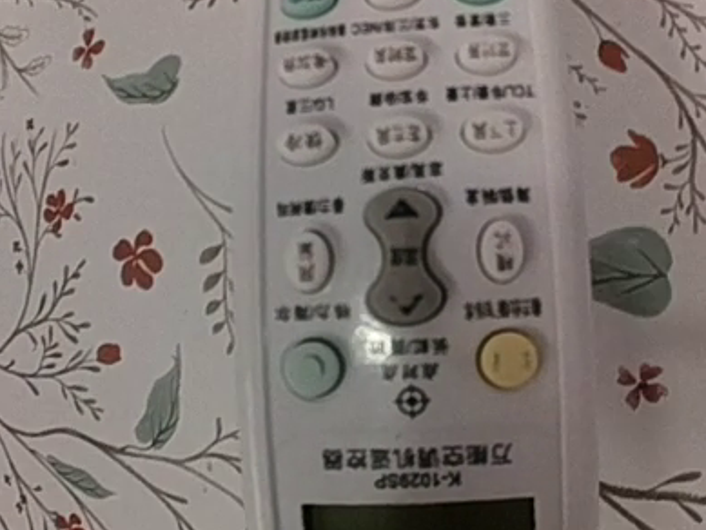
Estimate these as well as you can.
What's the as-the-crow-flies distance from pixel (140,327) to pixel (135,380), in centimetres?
My estimate is 1.5 cm.
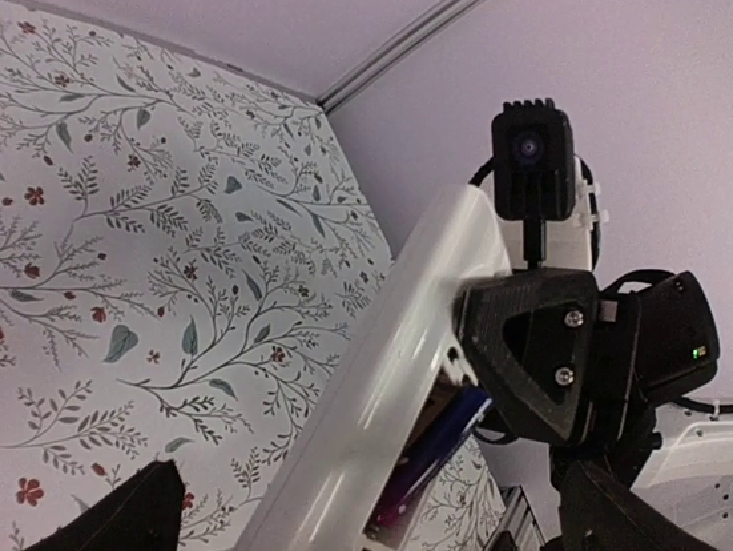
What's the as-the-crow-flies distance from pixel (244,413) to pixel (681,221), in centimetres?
My estimate is 59.1 cm.
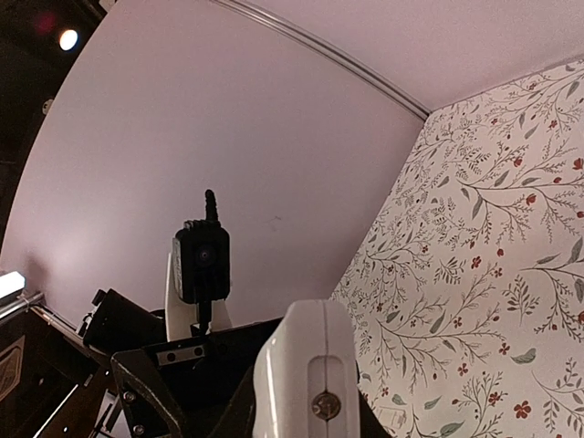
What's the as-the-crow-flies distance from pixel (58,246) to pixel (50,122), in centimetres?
My estimate is 35.1 cm.
